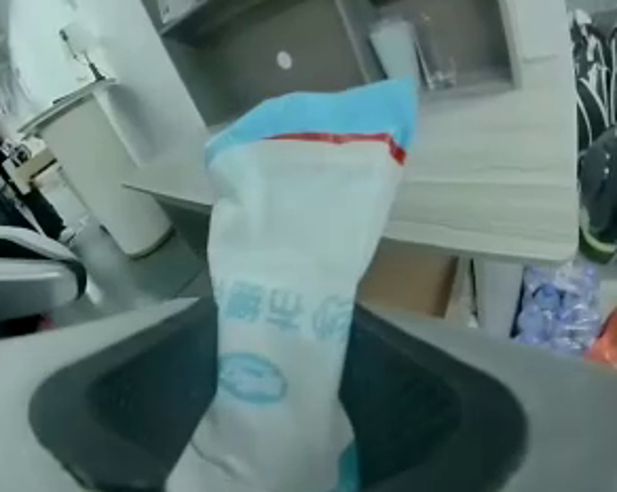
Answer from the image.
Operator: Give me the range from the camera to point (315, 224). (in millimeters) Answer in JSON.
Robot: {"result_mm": 109}
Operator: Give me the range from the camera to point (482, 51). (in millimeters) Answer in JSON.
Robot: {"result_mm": 475}
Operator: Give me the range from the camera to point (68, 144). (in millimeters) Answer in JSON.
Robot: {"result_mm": 1041}
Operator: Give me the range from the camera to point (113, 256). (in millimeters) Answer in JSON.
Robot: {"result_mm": 1475}
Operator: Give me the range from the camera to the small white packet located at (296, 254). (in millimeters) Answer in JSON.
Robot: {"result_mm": 110}
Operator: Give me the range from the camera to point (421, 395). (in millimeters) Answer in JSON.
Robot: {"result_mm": 78}
